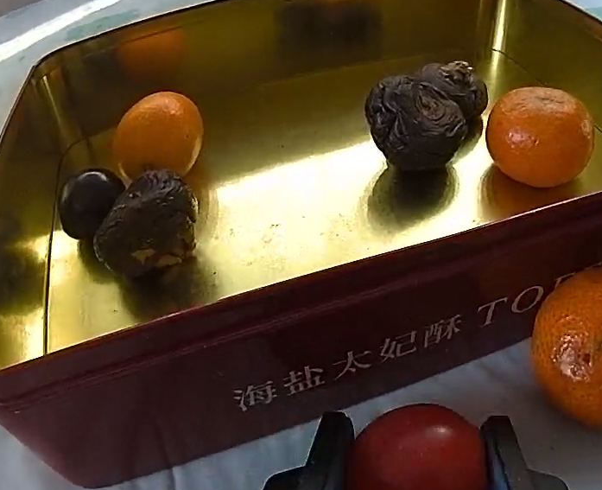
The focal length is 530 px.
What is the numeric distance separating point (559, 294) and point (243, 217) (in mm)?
113

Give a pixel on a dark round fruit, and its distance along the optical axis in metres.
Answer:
(89, 202), 0.177 metres

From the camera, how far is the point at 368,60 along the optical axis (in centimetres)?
26.2

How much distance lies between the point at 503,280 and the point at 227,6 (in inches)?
7.06

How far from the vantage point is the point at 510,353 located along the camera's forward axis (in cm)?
13.7

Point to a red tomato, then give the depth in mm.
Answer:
(415, 471), 94 mm

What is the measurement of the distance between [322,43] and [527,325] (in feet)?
0.576

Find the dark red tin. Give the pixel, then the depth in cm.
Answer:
(204, 397), 11.0 cm

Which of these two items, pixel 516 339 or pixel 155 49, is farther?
pixel 155 49

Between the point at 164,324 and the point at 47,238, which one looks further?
the point at 47,238

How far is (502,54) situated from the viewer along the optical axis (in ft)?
0.858

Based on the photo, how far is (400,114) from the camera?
7.03 inches

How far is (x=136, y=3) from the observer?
0.400 metres

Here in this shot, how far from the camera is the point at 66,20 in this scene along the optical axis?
40.1 centimetres

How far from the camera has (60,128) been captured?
226 millimetres

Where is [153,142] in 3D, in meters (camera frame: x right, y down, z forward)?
(-0.055, -0.038, 0.189)

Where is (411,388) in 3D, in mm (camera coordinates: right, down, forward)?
(28, 38, 133)

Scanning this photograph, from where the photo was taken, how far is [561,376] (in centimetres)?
10.7

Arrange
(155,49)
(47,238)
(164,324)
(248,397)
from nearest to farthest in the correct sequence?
(164,324) → (248,397) → (47,238) → (155,49)

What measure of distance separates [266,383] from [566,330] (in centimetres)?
6.9
